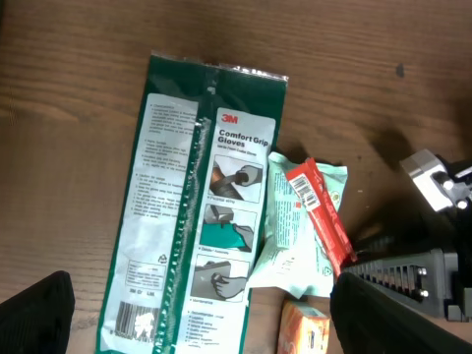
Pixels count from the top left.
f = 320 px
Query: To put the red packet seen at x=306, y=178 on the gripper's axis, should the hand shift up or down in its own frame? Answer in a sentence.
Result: You'd move down.
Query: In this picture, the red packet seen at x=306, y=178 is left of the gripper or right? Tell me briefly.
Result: Right, as far as I can tell.
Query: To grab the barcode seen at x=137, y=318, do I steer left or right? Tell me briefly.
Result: The barcode seen at x=137, y=318? left.
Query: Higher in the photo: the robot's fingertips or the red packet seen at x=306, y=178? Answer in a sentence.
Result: In the photo, the red packet seen at x=306, y=178 appears higher than the robot's fingertips.
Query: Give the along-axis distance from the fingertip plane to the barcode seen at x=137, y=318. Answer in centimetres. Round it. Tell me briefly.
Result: Around 13 cm to go.
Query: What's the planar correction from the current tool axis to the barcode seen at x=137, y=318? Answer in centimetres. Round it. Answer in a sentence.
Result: Move the gripper 5 cm left and 16 cm down.
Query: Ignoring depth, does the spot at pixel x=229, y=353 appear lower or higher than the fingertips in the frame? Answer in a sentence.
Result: The spot at pixel x=229, y=353 is lower in the frame.
